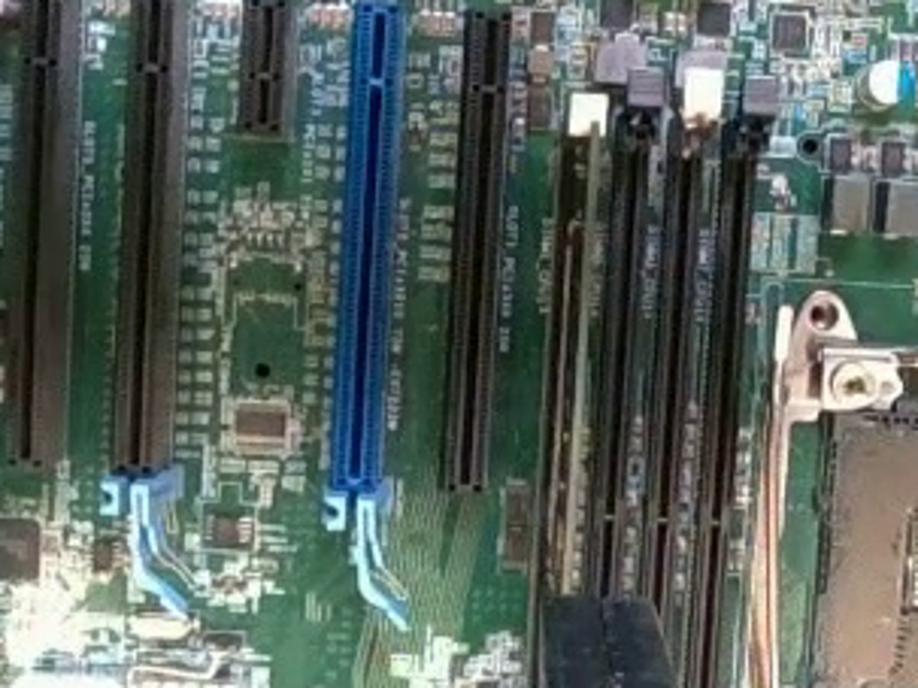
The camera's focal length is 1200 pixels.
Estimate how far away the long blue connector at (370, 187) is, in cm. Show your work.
Real size: about 9.2 cm
Opposite edges: (354, 502), (380, 2)
Size in pixels = sqrt((380 - 354)^2 + (502 - 2)^2) = 501 px
Depth = focal length * real size / size in pixels = 1200 * 9.2 / 501 = 22.0 cm
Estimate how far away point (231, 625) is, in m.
0.23
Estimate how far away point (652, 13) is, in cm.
22.6
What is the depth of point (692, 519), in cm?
23.0
